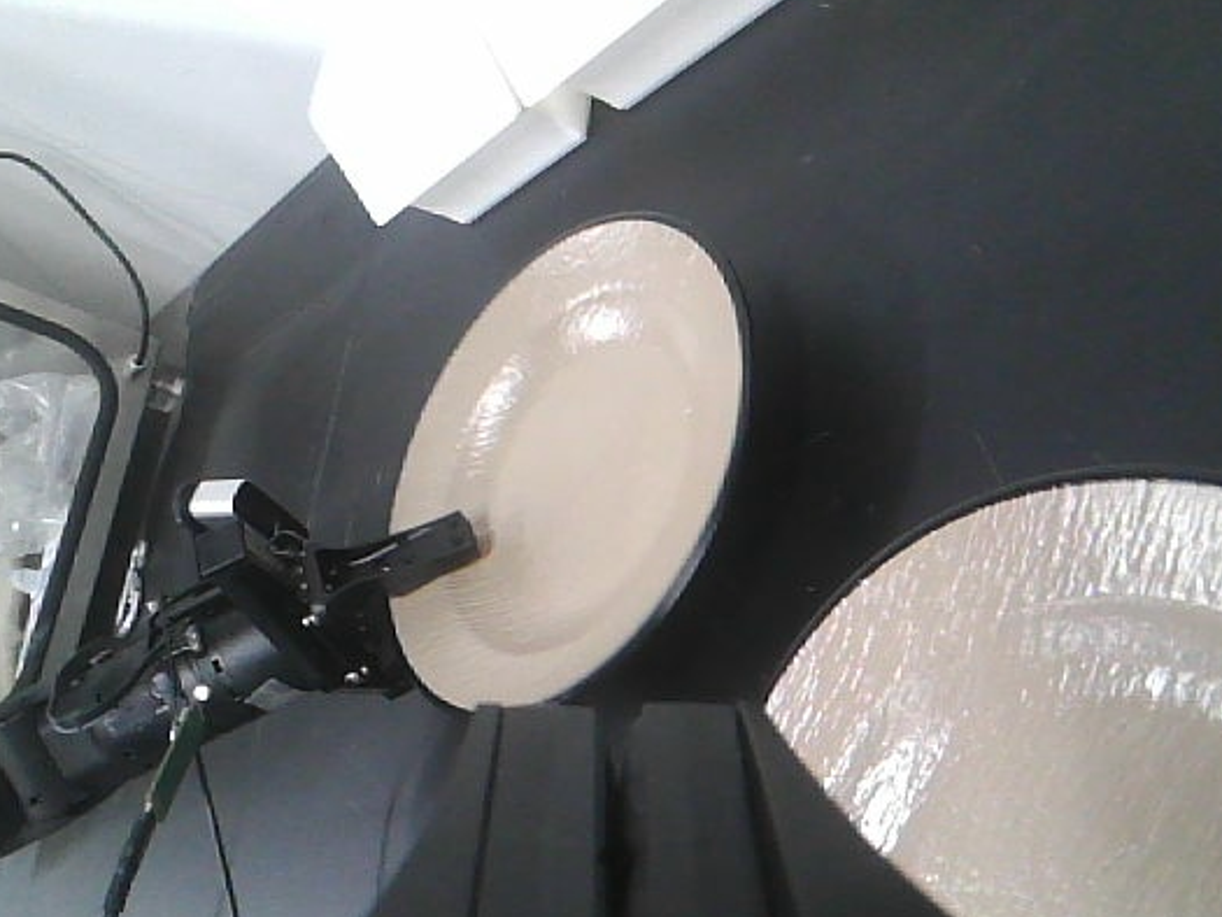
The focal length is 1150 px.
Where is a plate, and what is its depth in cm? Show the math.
Position in the image: (585, 406)
Edges: (472, 706), (665, 224)
Apparent size = sqrt((665 - 472)^2 + (706 - 224)^2) = 519 px
True size: about 19.7 cm
Depth = focal length * true size / apparent size = 1150 * 19.7 / 519 = 43.7 cm
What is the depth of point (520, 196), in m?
0.69
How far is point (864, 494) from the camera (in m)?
0.40
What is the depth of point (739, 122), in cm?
53.6
